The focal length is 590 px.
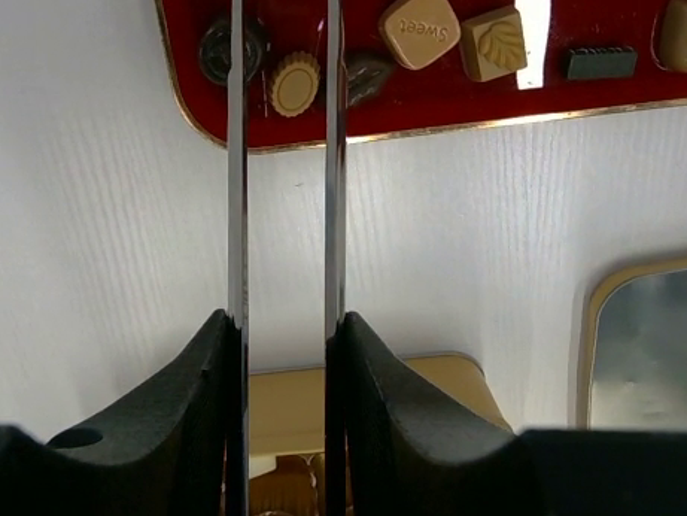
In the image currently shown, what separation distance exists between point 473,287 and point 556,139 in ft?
0.249

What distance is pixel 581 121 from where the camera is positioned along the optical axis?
0.252 metres

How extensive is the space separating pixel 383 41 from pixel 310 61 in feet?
0.104

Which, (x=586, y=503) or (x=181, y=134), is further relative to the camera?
(x=181, y=134)

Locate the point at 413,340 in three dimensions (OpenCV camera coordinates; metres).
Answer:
(0.034, 0.041, 0.293)

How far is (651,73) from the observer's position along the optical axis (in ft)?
0.783

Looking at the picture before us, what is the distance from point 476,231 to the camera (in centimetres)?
27.0

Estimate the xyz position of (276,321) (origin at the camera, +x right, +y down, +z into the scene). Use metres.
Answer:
(-0.033, 0.031, 0.282)

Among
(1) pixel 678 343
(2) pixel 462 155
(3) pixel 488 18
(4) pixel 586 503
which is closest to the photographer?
(4) pixel 586 503

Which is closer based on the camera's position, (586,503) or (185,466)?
(586,503)

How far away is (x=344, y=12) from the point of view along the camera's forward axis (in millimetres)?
224

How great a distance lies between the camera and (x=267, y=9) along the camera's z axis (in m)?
0.221

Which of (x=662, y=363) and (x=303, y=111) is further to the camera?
(x=662, y=363)

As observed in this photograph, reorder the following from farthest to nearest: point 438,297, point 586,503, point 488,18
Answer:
point 438,297 → point 488,18 → point 586,503

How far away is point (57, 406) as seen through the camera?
294mm

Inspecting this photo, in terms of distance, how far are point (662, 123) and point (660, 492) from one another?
26.0cm

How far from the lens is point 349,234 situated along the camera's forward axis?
26.7 cm

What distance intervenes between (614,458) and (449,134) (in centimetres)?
22.6

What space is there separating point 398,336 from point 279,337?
0.059 m

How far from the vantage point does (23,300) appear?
0.266 metres

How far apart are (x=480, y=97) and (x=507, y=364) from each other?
139 mm

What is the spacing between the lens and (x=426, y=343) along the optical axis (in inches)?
11.60

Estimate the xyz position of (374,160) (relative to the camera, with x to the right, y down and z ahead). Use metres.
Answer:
(0.013, -0.042, 0.252)
